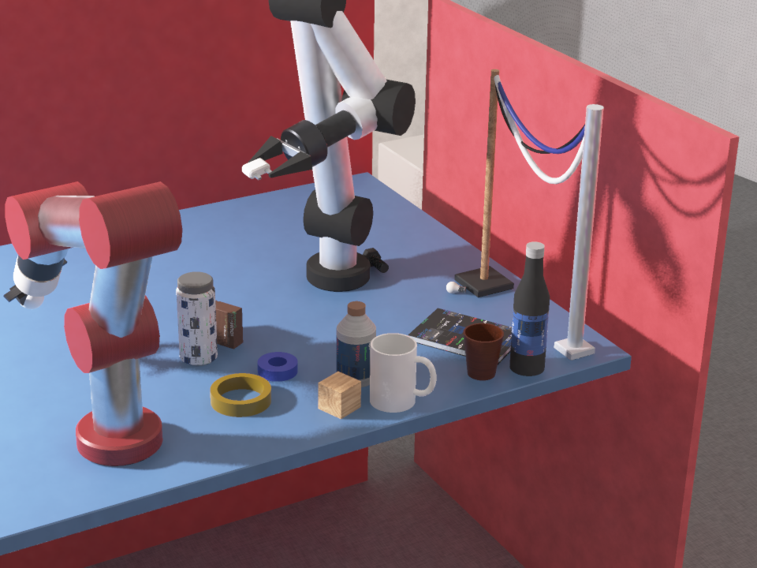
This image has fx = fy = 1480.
[request] How far into the scene is the cup at pixel (482, 349), counting from the camera?
(A) 8.1 feet
(B) 16.3 feet
[reply] A
[request] nearer the camera? point (49, 409) or point (598, 463)
(A) point (49, 409)
(B) point (598, 463)
[reply] A
[request] Tell me the distance between the camera and the jar at pixel (196, 319).
(A) 79.1 feet
(B) 8.2 feet
(C) 37.1 feet
(D) 17.4 feet
[reply] B
[request] Point (564, 281) vs point (47, 278): is the first one nearer the camera?
(A) Yes
(B) No
[reply] B
[request] how far away is point (491, 349) from the camera in this shot
(A) 14.4 feet
(B) 8.1 feet
(C) 25.6 feet
[reply] B
[request] Judge whether the bottle at pixel (530, 316) lies more than 4.3 feet away from the camera.
(A) Yes
(B) No
[reply] A
